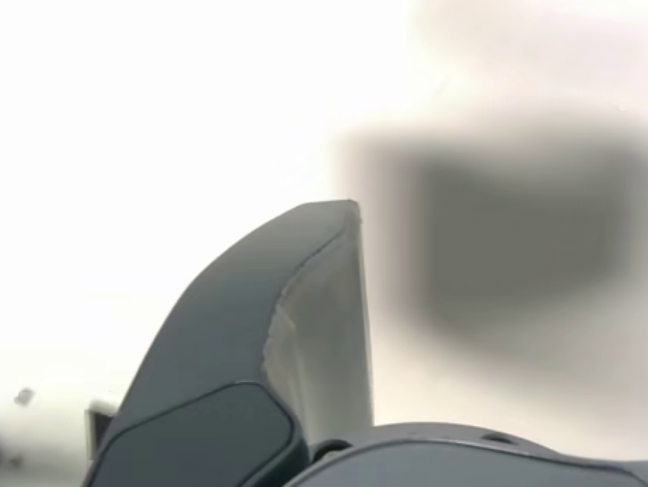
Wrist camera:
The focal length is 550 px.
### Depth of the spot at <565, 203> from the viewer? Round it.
~21 cm

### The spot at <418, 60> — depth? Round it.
~19 cm

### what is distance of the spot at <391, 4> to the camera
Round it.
~19 cm

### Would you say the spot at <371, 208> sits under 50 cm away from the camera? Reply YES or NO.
YES

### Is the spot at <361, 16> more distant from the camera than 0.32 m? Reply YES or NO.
NO

